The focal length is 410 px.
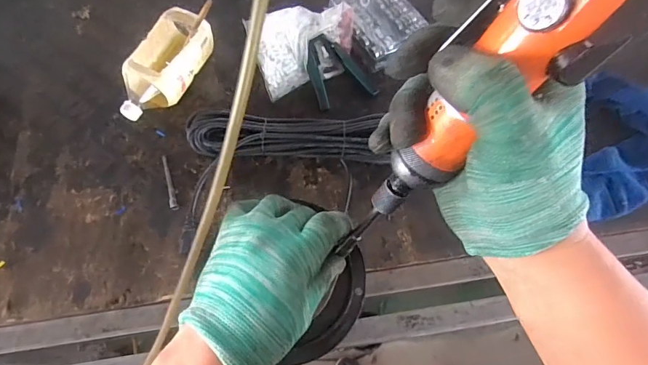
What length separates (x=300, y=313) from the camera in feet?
0.93

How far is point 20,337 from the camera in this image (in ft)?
1.82

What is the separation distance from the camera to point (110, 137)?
2.268 ft

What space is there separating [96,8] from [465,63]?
0.85 metres

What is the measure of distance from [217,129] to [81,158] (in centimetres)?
23.9

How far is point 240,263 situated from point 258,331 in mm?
46

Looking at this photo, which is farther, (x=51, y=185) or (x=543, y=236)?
(x=51, y=185)

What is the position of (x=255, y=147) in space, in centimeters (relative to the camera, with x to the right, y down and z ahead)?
(-11.2, -5.7, 66.9)

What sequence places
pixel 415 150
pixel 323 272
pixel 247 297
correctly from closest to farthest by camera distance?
pixel 415 150 → pixel 247 297 → pixel 323 272

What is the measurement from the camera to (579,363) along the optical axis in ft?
0.81

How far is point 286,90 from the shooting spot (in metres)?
0.74

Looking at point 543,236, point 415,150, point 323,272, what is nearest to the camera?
point 543,236

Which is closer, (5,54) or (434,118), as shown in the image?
(434,118)

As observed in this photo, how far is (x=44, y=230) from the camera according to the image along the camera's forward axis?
2.029 feet

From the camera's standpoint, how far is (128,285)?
1.932ft

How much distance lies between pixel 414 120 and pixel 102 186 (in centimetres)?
58.9

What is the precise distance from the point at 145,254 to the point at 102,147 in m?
0.21

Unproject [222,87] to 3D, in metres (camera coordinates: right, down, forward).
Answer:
(-0.188, -0.174, 0.754)

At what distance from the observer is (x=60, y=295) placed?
0.58 meters

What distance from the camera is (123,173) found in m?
0.67

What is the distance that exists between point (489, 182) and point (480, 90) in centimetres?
4.8

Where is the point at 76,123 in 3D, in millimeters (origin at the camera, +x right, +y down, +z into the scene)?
(-427, -101, 692)

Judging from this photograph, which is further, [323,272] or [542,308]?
[323,272]
